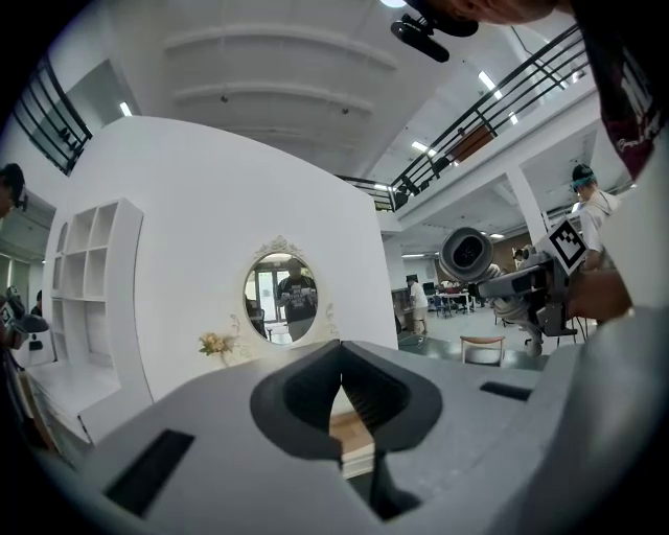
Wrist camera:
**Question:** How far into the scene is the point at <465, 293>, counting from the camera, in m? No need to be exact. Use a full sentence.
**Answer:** The camera is separated from the point at <465, 293> by 4.71 m.

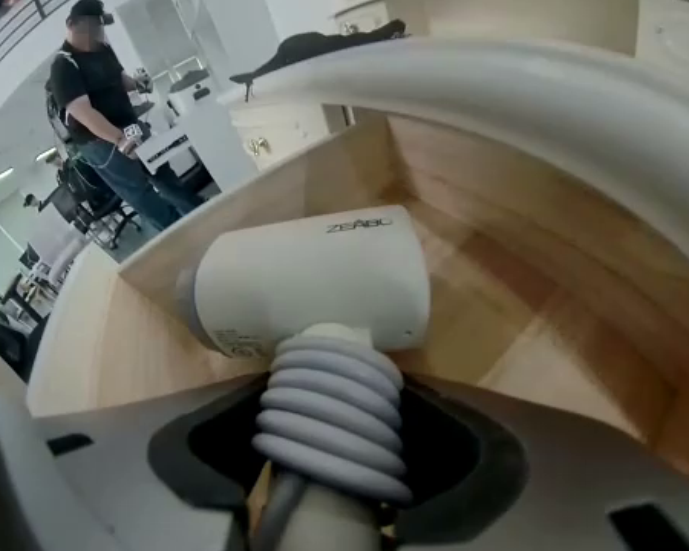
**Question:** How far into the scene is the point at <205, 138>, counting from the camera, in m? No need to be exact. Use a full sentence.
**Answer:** The camera is separated from the point at <205, 138> by 0.92 m.

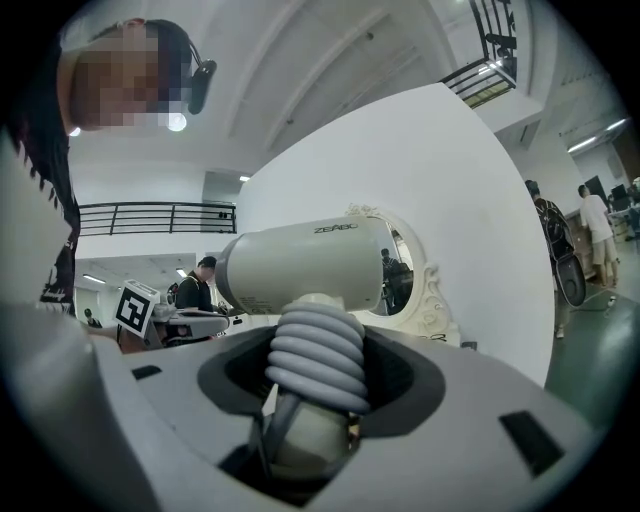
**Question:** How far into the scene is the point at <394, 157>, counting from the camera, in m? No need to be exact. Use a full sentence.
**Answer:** The camera is separated from the point at <394, 157> by 0.67 m.

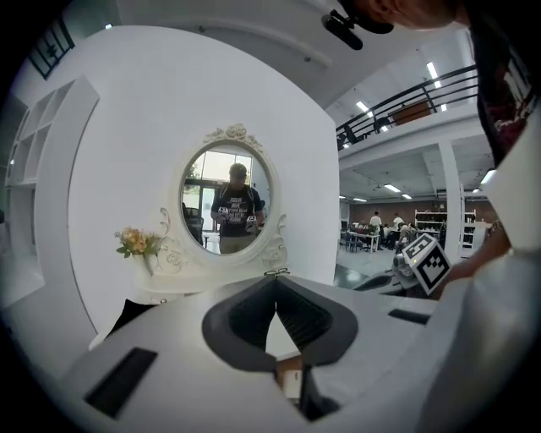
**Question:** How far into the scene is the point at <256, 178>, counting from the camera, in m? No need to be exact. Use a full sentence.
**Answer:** The camera is separated from the point at <256, 178> by 0.66 m.

